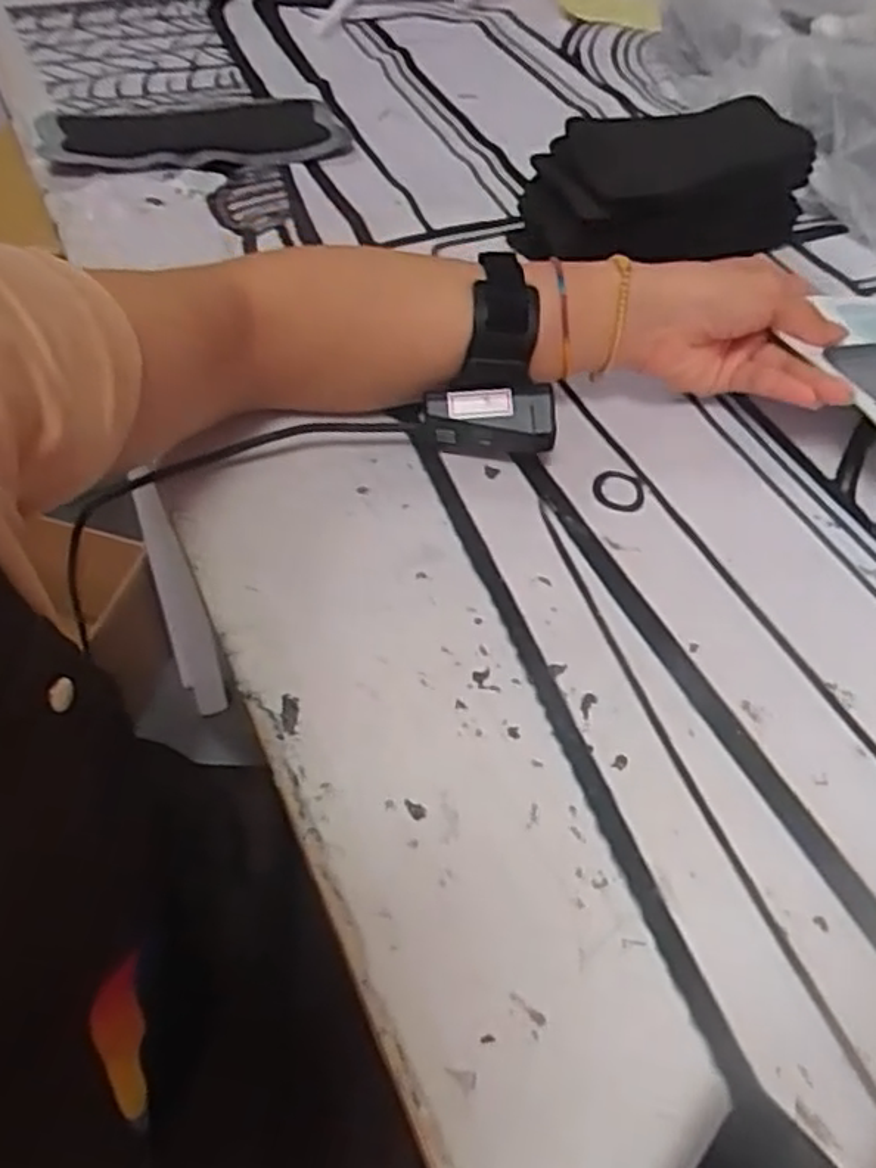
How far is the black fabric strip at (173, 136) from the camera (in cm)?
70.3
